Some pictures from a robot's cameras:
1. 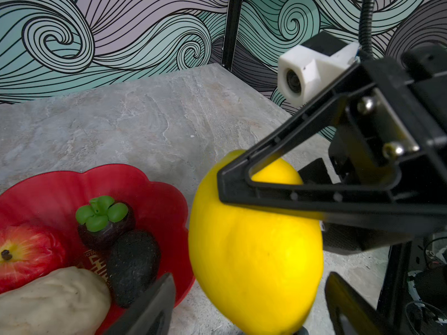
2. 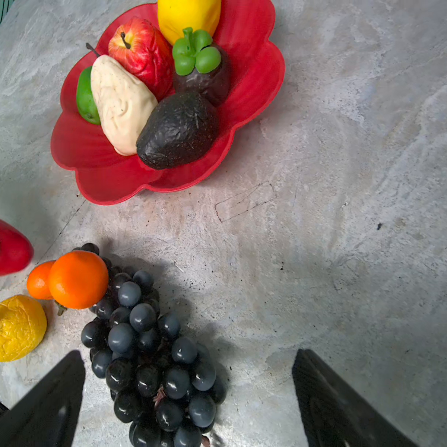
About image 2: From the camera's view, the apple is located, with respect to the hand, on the left.
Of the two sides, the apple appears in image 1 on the left.
